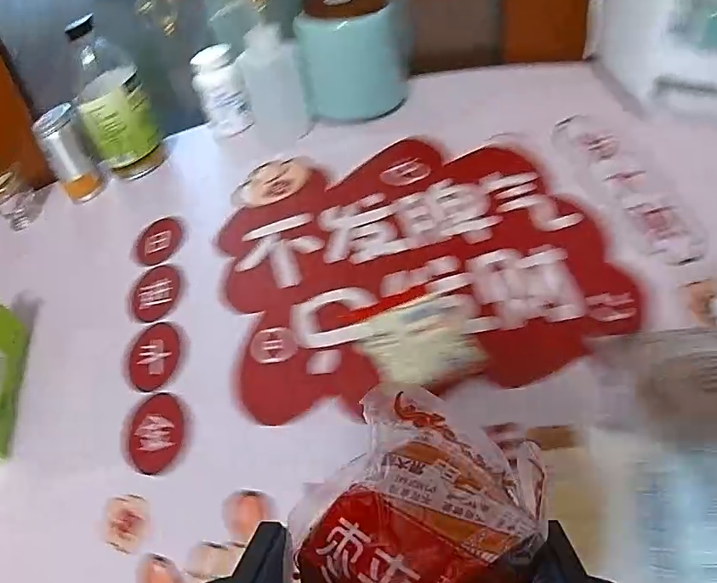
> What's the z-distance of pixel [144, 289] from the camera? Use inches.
approximately 17.2 in
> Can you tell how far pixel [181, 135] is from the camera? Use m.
approximately 0.601 m
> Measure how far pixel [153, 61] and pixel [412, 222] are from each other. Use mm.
approximately 387 mm
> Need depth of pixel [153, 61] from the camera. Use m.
approximately 0.558 m
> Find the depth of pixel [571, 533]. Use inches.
approximately 9.0 in
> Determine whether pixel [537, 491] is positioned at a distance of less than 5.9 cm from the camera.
no
